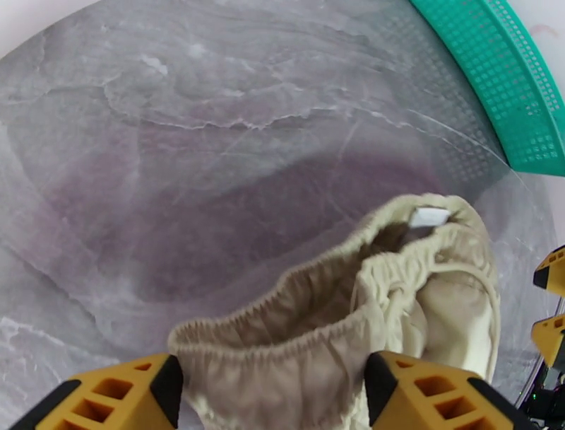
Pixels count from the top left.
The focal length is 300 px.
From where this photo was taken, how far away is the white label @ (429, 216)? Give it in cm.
Around 16.3 centimeters
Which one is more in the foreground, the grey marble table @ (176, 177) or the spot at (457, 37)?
The grey marble table @ (176, 177)
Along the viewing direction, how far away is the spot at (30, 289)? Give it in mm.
Around 123 millimeters
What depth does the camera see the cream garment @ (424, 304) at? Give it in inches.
Around 6.2 inches
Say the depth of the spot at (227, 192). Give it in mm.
Around 170 millimeters
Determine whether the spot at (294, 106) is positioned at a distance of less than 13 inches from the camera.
Yes
